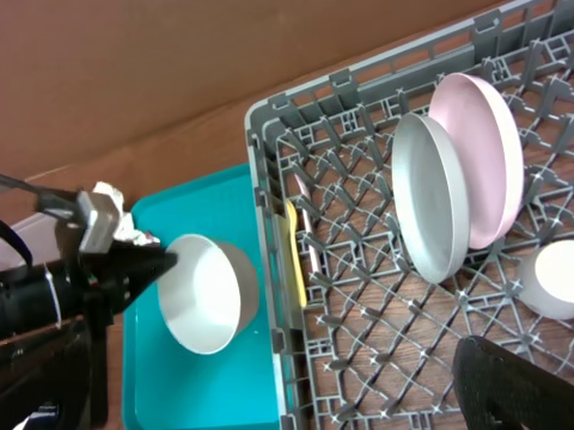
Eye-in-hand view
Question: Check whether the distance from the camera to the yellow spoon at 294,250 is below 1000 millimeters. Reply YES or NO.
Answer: YES

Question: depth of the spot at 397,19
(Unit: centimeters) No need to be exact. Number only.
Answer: 59

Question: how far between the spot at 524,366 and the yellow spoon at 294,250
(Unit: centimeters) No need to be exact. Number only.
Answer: 48

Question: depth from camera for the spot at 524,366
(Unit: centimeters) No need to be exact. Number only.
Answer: 8

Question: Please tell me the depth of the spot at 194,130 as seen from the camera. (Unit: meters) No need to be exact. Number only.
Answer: 0.75

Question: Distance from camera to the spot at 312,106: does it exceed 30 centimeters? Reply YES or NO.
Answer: YES

